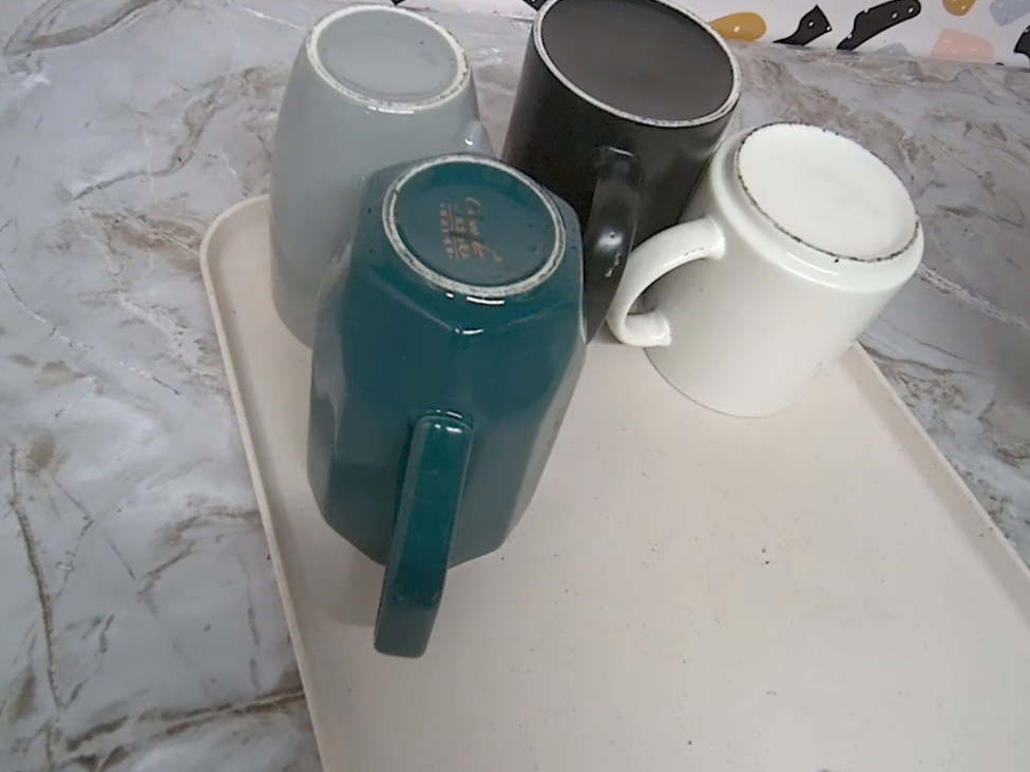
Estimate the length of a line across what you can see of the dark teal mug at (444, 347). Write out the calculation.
True size ≈ 12.4 cm
Opposite edges: (365, 554), (514, 169)
Size in pixels = √((514 − 365)² + (554 − 169)²) = 413 px
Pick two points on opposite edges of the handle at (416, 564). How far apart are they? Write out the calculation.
True size ≈ 6.8 cm
Opposite edges: (399, 655), (445, 415)
Size in pixels = √((445 − 399)² + (655 − 415)²) = 244 px
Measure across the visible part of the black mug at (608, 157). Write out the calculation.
True size ≈ 7.2 cm
Opposite edges: (513, 107), (689, 200)
Size in pixels = √((689 − 513)² + (200 − 107)²) = 199 px
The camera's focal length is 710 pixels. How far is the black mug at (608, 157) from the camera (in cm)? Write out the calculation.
Depth = focal length × true size ÷ size in pixels = 710 × 7.2 ÷ 199 = 25.7 cm
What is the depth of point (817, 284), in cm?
23.8
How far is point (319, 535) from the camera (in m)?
0.246
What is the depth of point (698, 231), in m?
0.250
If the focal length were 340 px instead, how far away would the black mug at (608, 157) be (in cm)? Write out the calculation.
Depth = focal length × true size ÷ size in pixels = 340 × 7.2 ÷ 199 = 12.3 cm
